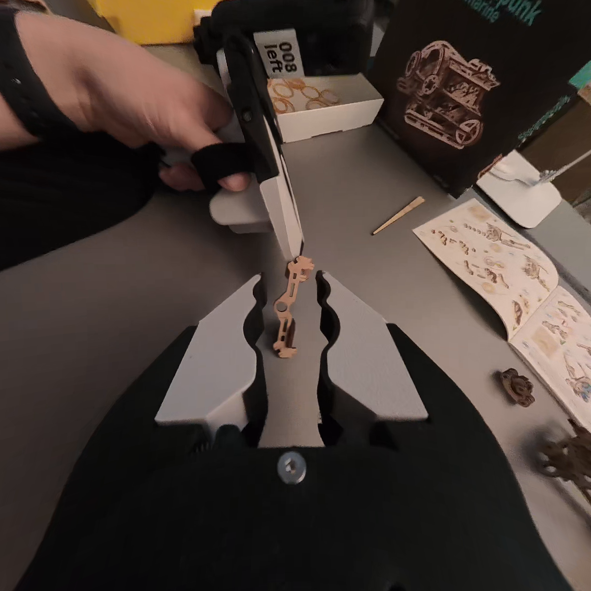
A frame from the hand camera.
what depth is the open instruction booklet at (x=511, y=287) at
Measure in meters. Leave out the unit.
0.268

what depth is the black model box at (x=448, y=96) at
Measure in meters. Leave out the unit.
0.277

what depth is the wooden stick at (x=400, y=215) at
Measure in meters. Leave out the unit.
0.284

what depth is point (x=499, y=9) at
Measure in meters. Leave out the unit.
0.220

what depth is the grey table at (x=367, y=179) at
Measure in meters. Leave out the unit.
0.301

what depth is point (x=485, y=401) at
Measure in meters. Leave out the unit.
0.219

